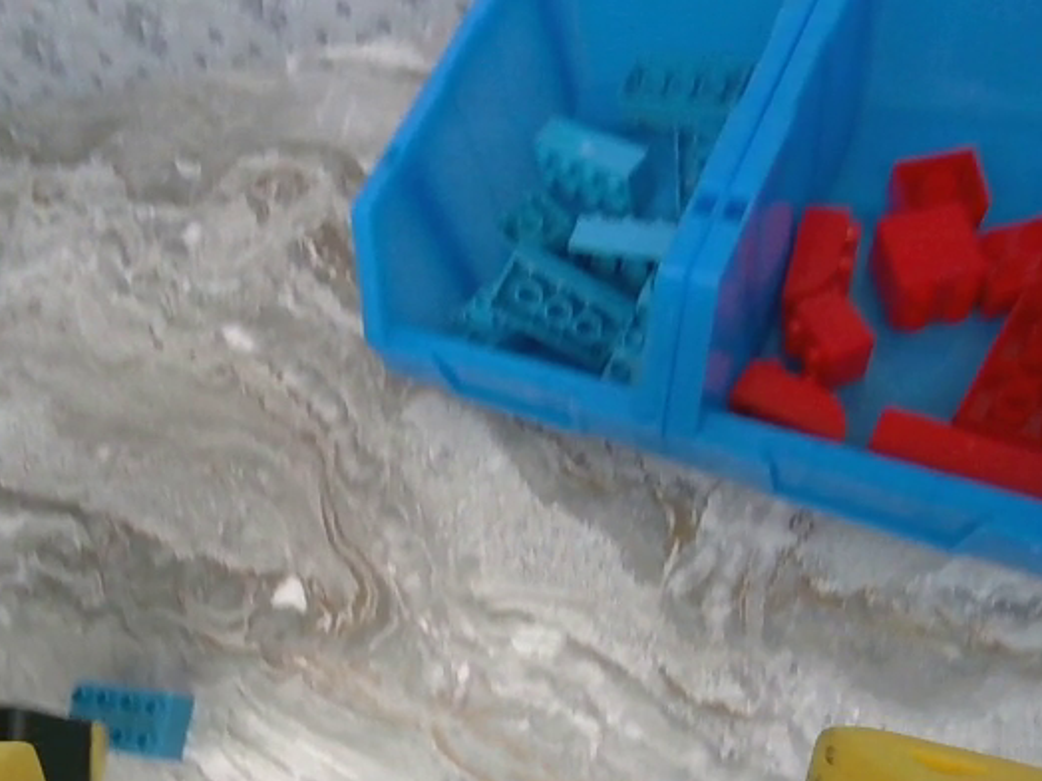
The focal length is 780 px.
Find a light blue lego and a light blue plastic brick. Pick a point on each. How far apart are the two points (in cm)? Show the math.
Light blue lego: pixel (595, 169), depth ≈ 40.3 cm
Light blue plastic brick: pixel (148, 724), depth ≈ 38.6 cm
Difference across the image ≈ 36.4 cm
Depth difference = 40.3 - 38.6 = 1.7 cm
Total distance = √(difference across the image² + depth difference²) = √(36.4² + 1.7²) = 36.4 cm
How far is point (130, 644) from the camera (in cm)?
43.3
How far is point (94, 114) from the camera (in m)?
0.661
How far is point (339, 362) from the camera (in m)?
0.457
